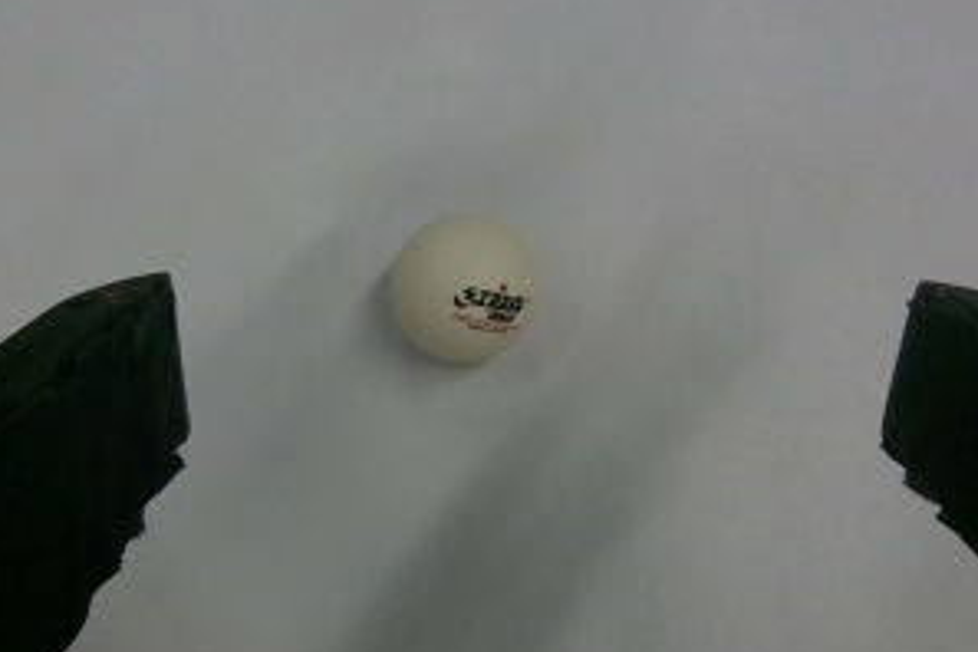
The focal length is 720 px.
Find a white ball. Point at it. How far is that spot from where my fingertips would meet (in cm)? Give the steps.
Where the fingertips would meet: at (528, 324), depth: about 11.4 cm
White ball: at (465, 268), depth: about 17.8 cm
Ahead = object depth - fingertip depth = 17.8 - 11.4 = 6.4 cm
Right of the fingertips: about -1.0 cm
Down from the fingertips: about -1.0 cm
Distance = sqrt(ahead^2 + right^2 + down^2) = sqrt(6.4^2 + (-1.0)^2 + (-1.0)^2) = 6.6 cm
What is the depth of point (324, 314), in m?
0.218
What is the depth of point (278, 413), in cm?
20.8
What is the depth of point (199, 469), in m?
0.204
